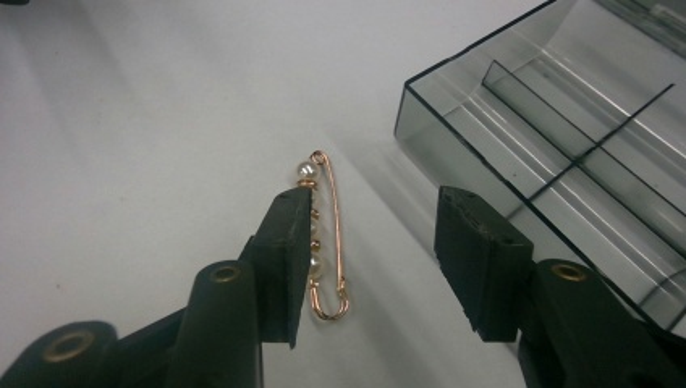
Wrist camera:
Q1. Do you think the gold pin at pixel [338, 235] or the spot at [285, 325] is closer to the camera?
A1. The spot at [285, 325], I think.

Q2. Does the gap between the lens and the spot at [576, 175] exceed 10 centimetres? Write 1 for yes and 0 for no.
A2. 1

